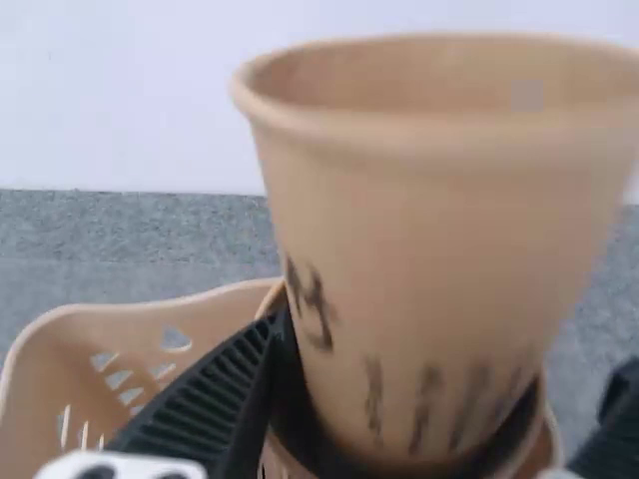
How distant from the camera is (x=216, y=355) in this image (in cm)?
10.2

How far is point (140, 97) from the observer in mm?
370

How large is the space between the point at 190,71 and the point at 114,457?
33.8 centimetres

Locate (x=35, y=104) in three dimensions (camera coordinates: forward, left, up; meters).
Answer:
(0.374, 0.244, 0.113)

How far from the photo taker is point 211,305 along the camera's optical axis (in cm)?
16.9

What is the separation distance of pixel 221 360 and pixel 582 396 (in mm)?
287

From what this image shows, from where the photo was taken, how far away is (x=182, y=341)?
7.18 inches

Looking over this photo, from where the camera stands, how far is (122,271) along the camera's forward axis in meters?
0.353

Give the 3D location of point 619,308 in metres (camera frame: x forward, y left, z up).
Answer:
(0.351, -0.225, -0.053)

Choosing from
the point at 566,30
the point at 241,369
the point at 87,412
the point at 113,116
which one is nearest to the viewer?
the point at 241,369

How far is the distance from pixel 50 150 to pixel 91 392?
1.052 feet

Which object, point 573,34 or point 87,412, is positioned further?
point 573,34

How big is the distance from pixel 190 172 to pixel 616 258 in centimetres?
38.6

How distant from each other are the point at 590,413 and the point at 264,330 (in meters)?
0.272

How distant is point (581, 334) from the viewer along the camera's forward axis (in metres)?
0.333

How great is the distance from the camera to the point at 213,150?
40.5cm

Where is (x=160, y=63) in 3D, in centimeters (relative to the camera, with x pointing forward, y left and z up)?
(35.1, 13.1, 13.7)

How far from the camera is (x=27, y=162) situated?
0.414 metres

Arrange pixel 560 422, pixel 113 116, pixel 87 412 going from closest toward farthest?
pixel 87 412 < pixel 560 422 < pixel 113 116

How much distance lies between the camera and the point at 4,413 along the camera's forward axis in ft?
0.386

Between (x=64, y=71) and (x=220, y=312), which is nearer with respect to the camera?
(x=220, y=312)

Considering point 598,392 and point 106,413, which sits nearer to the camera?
point 106,413

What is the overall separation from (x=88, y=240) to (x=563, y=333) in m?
0.380
